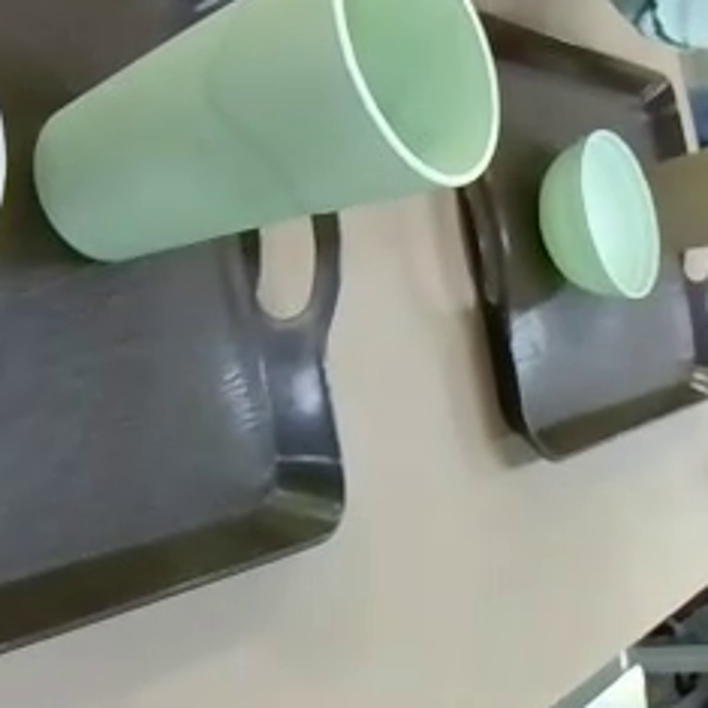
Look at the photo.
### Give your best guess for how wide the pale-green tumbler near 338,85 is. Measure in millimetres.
I'd estimate 79 mm.

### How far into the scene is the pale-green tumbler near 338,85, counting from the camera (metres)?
It's roughly 0.321 m from the lens.

